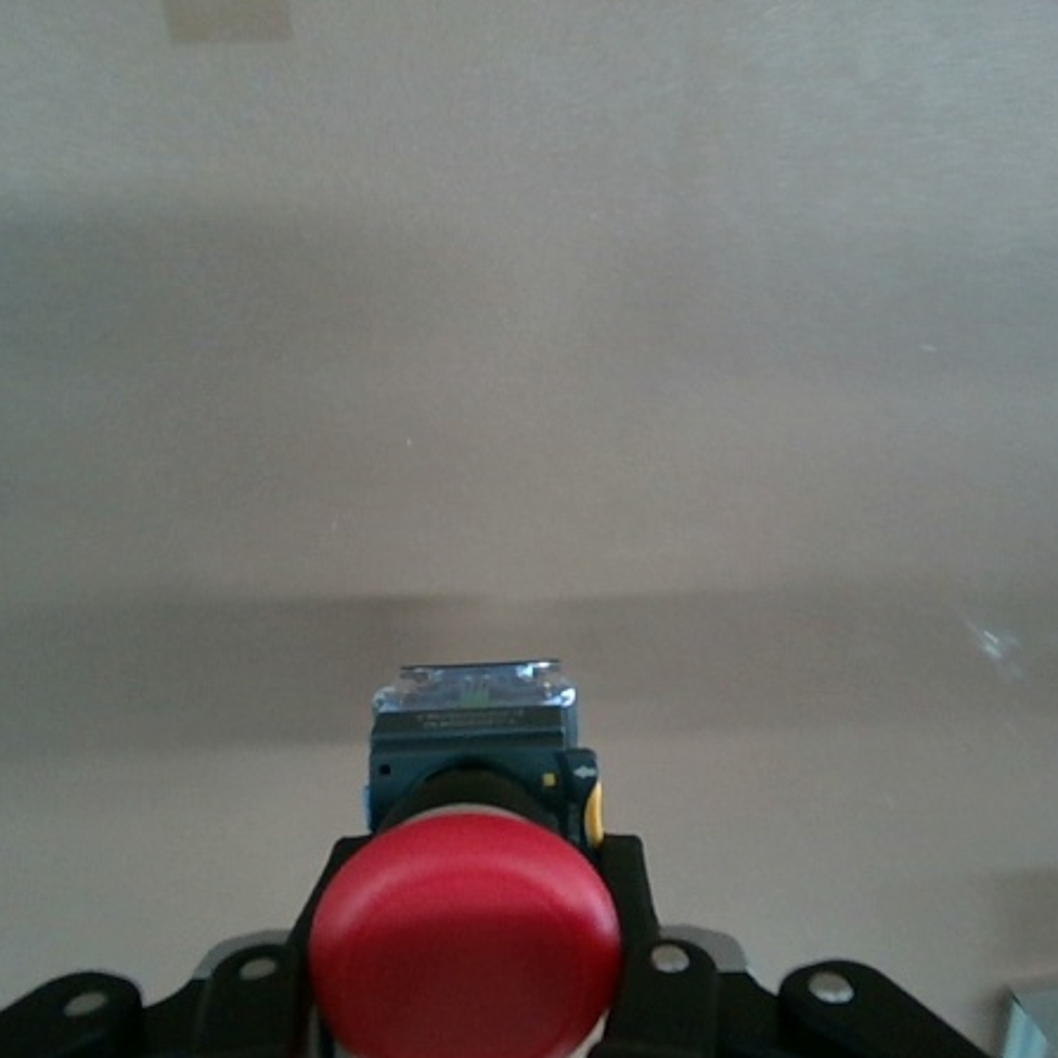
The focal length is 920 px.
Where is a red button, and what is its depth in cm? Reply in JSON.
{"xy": [462, 945], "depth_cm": 10.5}
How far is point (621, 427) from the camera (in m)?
0.218
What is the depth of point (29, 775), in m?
0.233
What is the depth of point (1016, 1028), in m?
0.302
